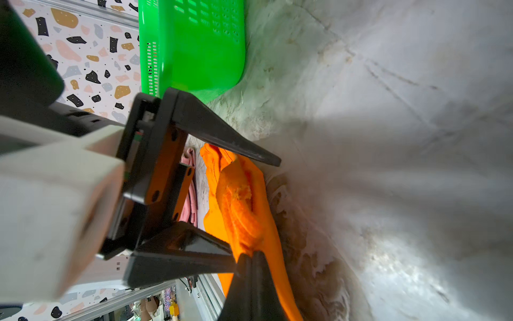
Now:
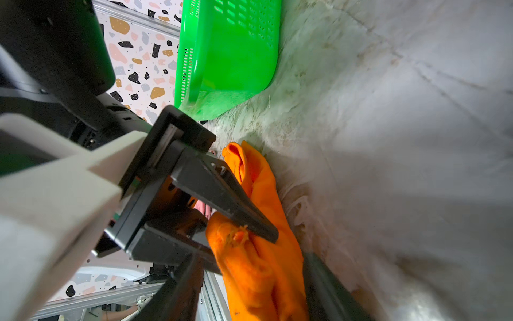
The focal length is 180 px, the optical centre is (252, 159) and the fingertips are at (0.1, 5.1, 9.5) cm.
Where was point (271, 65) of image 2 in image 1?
[240, 60]
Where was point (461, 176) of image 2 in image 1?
[403, 158]
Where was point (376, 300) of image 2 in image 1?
[348, 267]
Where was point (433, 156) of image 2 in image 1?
[383, 142]
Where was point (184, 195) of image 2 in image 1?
[168, 207]
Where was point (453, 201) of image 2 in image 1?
[399, 179]
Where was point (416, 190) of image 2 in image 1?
[373, 172]
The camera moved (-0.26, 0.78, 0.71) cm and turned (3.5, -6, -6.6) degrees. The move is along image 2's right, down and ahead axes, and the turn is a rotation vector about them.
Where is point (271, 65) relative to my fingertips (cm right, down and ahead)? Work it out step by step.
Same point in image 1: (240, 60)
Lens distortion: small
With the camera's turn undone = (240, 60) rotated by (-3.5, 6, 6.6) degrees = (269, 74)
Disparity in y = 74 - 65 = 9 px, too small to triangulate
Estimated depth: about 20.5 cm
Right of the camera: about 2.1 cm
Down from the camera: about -10.0 cm
Offset = (right, down, depth) - fingertips = (2.1, -10.0, 20.5) - (0.1, 5.1, 9.5) = (2.0, -15.1, 11.0) cm
Would closing now pinch that exact spot? no
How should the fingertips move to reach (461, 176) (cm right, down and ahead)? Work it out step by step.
Same point in image 1: (403, 158)
Lens distortion: small
With the camera's turn undone = (403, 158) rotated by (-3.5, 6, 6.6) degrees = (437, 190)
Disparity in x = 437 - 461 = -24 px
Pixels from centre = 437 - 252 = 185 px
Depth = (focal length * move right - pixels from centre * move ahead) / disparity = (180 * (-0.26) - 185 * 0.71) / (-24) = (-46.8 - 131.35) / (-24) = -178.15 / (-24) = 7.4 cm
Right of the camera = (x - centre x) * depth / focal length = (461 - 252) * 7.4 / 180 = 8.6 cm
Down from the camera = (y - centre y) * depth / focal length = (176 - 159) * 7.4 / 180 = 0.7 cm
Offset = (right, down, depth) - fingertips = (8.6, 0.7, 7.4) - (0.1, 5.1, 9.5) = (8.5, -4.4, -2.1) cm
Would closing now pinch that exact spot? no
